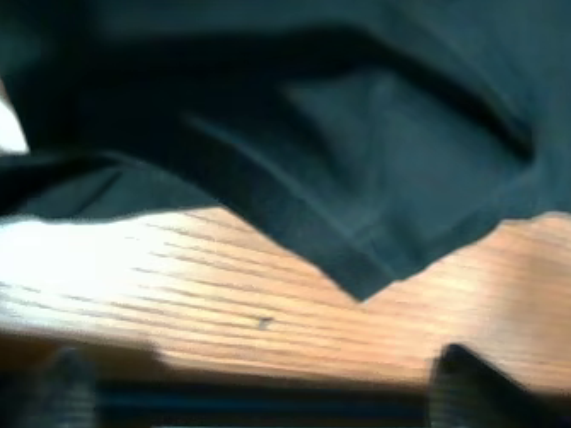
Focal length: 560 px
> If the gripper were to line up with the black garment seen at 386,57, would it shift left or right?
right
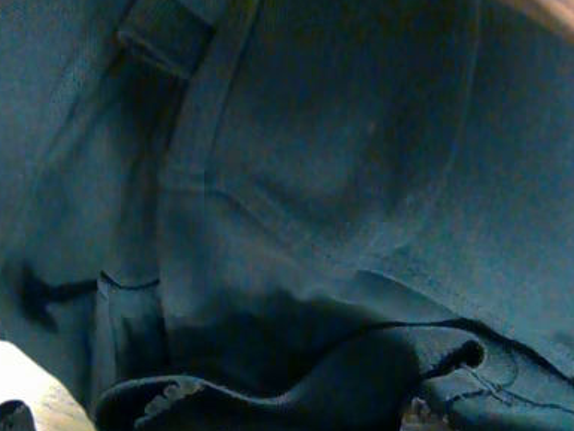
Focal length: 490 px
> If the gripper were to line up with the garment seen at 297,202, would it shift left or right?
right
